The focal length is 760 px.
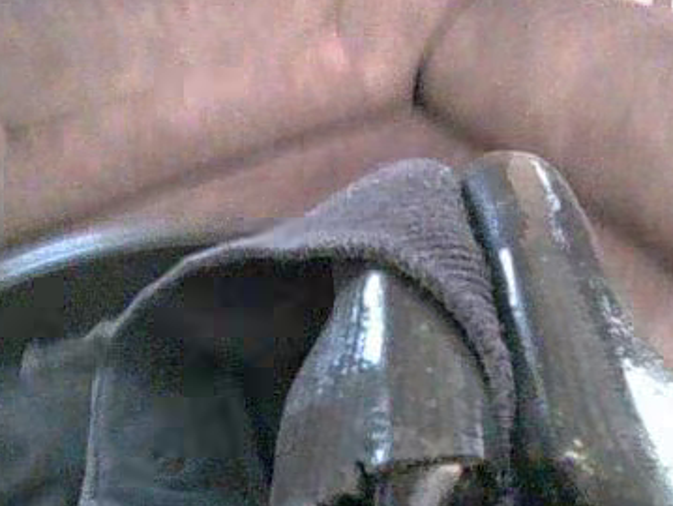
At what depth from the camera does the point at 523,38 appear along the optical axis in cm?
93.0

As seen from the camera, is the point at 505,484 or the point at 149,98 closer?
the point at 505,484

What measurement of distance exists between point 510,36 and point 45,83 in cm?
55.9

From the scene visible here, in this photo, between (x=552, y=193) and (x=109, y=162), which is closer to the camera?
(x=552, y=193)

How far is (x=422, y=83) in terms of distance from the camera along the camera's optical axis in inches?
40.89

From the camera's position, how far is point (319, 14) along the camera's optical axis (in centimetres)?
95.9

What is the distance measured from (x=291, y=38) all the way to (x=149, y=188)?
0.840ft

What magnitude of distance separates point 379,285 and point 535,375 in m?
0.015

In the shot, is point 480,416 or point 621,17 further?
point 621,17

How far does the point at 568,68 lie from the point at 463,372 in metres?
0.873

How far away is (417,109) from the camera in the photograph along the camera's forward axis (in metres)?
1.049

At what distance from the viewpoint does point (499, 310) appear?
0.221ft

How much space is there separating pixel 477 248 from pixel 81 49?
0.882 m

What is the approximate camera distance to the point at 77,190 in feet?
2.929

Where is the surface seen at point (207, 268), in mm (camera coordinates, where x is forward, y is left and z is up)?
(93, 16, -2)

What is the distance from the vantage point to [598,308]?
0.214 ft

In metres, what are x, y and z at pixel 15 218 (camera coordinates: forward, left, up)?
(0.883, 0.367, 0.040)

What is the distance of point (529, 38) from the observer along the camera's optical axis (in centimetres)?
92.4

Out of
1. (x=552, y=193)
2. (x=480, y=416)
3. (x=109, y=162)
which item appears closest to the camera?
(x=480, y=416)

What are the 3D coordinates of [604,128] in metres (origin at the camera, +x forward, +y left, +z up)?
(0.802, -0.288, 0.133)

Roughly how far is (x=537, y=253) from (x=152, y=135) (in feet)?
2.879

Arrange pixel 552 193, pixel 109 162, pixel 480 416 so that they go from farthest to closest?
pixel 109 162 → pixel 552 193 → pixel 480 416

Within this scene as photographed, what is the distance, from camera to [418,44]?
102.2 centimetres
